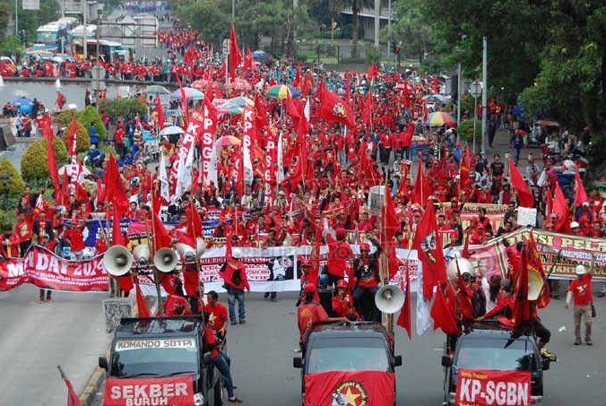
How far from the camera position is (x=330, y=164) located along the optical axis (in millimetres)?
35011

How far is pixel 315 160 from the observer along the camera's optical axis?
36207mm

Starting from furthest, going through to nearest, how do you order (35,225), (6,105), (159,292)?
(6,105), (35,225), (159,292)

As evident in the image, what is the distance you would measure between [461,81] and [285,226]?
2807 centimetres

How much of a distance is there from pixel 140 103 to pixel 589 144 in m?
30.0

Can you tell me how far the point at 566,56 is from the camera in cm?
2871

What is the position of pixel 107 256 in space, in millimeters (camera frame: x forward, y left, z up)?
(17236, 2835, -779)

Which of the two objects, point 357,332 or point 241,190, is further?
point 241,190

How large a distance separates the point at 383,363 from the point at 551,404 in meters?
3.14

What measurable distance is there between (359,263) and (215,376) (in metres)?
3.98

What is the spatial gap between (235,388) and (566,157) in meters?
22.8

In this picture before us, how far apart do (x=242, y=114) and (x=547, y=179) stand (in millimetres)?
17408

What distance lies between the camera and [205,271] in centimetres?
2211

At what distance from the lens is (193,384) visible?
14452mm

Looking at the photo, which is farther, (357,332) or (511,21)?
(511,21)

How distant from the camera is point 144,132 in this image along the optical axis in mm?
49771

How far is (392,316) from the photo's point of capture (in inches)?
668

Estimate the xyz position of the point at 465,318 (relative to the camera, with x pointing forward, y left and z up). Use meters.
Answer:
(16.50, -2.27, -1.61)

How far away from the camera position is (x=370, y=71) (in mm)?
48670

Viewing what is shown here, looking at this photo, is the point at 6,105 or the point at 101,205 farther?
the point at 6,105

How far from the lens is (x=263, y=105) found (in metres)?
51.0

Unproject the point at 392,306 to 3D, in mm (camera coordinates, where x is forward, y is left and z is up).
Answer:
(16013, -1204, -1404)

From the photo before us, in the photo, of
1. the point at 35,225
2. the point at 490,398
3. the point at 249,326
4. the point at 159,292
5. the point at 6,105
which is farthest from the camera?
the point at 6,105
